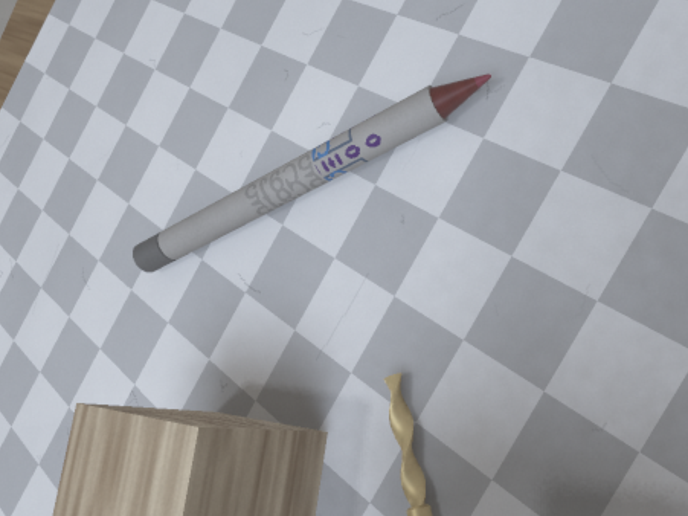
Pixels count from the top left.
depth from camera for the marker at pixel column 307, row 171
[cm] Number only. -> 21.2
Need depth of pixel column 520, row 132 from the camera. [cm] Number only. -> 18.5
Compute the depth of pixel column 504, row 16 in camera coordinates. [cm] Number only. -> 19.8
Camera-to-pixel column 156, row 380 range, in cm? Number only. -> 24.3
Find the distance between pixel column 354, row 138 and the camera. [cm] Number only. -> 20.3
Find the depth of pixel column 302, row 223. [cm] Number only. -> 22.2
depth of pixel column 525, row 0
[cm] Number only. -> 19.5
Tell me the distance from the viewpoint to pixel column 597, row 104. [cm] Number only. -> 17.4
